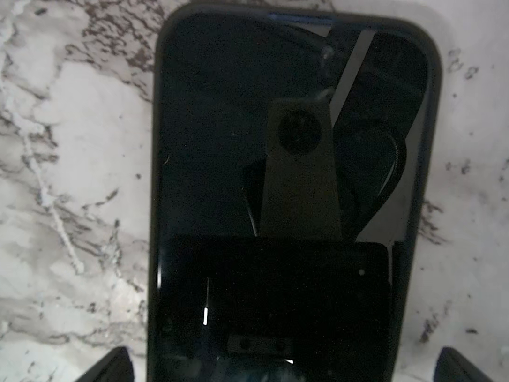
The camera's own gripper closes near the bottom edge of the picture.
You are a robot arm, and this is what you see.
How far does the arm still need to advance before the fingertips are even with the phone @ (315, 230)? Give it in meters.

0.017 m

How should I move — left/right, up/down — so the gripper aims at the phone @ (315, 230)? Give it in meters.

0.010 m right; 0.035 m up

